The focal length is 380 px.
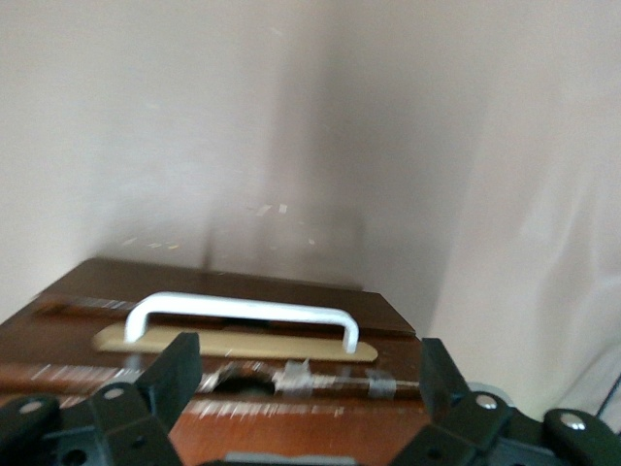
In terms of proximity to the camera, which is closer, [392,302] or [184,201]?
[184,201]

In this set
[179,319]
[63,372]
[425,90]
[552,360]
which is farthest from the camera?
[552,360]

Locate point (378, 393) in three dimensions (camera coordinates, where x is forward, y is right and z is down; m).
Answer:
(0.266, 0.046, 0.111)

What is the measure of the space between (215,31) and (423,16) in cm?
21.8

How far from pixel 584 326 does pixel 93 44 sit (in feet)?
2.29

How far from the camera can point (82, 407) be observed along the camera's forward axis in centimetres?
10.1

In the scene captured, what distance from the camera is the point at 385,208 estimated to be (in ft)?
1.44

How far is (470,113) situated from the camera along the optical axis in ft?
1.42

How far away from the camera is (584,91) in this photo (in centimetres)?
45.7

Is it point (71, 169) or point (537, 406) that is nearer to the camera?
point (71, 169)

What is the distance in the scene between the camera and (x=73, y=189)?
0.37 metres

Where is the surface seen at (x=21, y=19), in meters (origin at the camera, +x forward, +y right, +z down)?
(0.328, -0.255, -0.190)

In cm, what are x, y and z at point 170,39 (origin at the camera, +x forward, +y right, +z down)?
(35.5, -13.6, -18.8)

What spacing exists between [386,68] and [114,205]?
1.045 feet

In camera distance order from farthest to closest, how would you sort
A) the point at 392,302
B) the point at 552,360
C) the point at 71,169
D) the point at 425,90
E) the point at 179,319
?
the point at 552,360 → the point at 392,302 → the point at 425,90 → the point at 71,169 → the point at 179,319

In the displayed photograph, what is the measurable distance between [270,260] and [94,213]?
185 mm

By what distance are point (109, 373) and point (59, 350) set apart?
0.139 ft

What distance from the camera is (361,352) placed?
0.30m

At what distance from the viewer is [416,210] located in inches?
17.63

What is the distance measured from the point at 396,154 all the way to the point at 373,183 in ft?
0.14

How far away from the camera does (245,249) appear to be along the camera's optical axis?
16.37 inches

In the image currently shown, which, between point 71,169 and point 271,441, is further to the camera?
point 71,169

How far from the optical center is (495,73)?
42.9 cm
